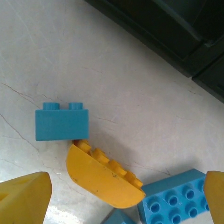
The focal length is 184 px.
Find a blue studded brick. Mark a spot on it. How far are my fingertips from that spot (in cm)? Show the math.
Where the fingertips would meet: at (127, 181), depth: about 9.3 cm
Blue studded brick: at (62, 124), depth: about 11.3 cm
Ahead = object depth - fingertip depth = 11.3 - 9.3 = 2.0 cm
Right of the fingertips: about -4.0 cm
Down from the fingertips: about -2.8 cm
Straight-line distance = sqrt(ahead^2 + right^2 + down^2) = sqrt(2.0^2 + (-4.0)^2 + (-2.8)^2) = 5.3 cm
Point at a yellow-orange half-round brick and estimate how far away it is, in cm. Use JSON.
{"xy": [102, 179], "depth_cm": 12.1}
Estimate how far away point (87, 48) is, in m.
0.15
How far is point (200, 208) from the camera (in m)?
0.16
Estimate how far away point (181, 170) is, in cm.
17.4
